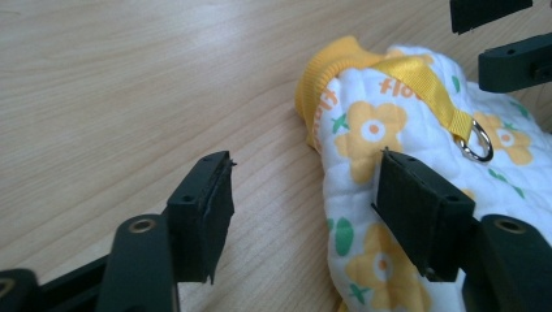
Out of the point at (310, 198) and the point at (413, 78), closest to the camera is the point at (413, 78).
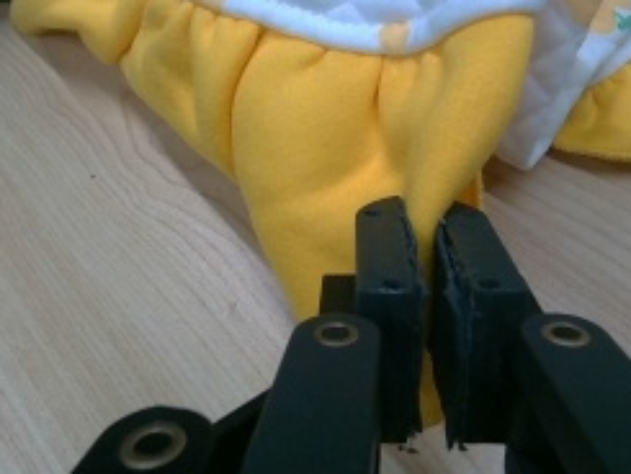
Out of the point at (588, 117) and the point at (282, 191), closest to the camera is the point at (282, 191).
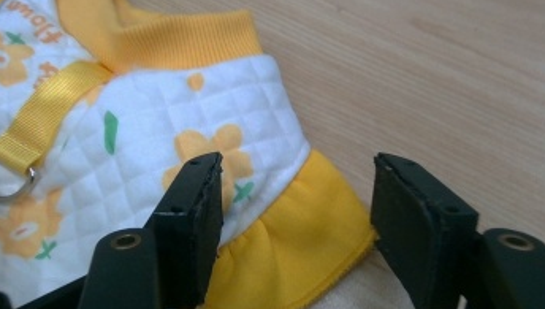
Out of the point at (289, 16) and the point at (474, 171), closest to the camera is the point at (474, 171).
